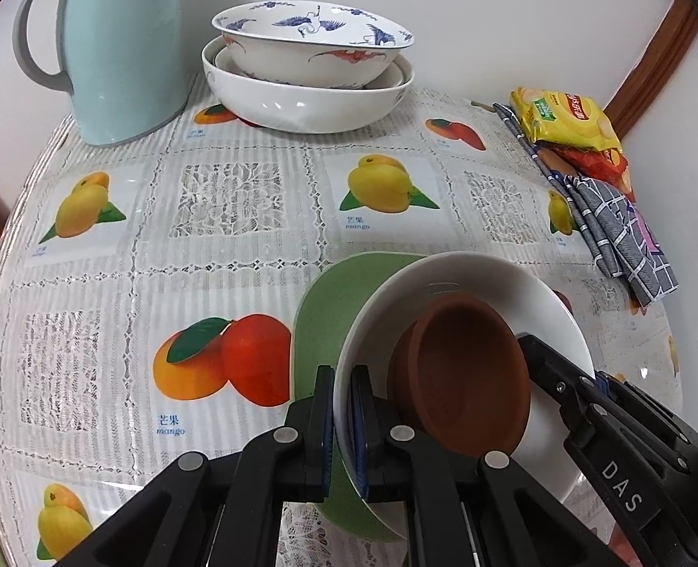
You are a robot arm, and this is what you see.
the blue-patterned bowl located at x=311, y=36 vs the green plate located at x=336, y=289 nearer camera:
The green plate.
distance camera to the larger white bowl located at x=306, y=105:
191 millimetres.
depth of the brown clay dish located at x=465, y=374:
126 millimetres.
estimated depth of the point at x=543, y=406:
125 millimetres.
